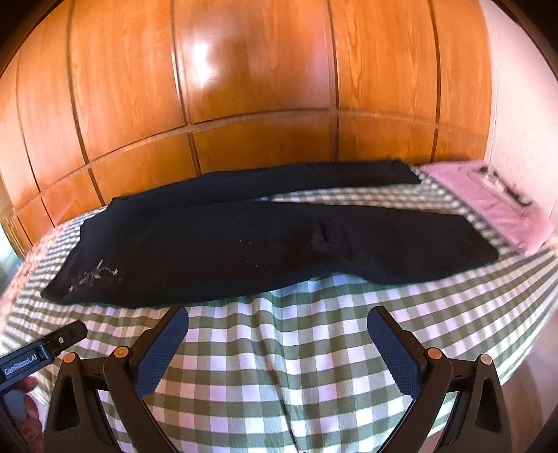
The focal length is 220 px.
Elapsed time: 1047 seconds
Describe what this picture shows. A dark garment is spread out on a bed with a patterned sheet and a wooden headboard, with black gripper fingers in the foreground.
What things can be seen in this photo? Bed, dark clothing, patterned sheet, wooden panels, pink fabric item, gripper fingers
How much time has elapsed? The elapsed time is 1047 seconds.
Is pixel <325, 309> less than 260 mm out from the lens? Yes.
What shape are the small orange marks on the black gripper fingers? They are round dots.
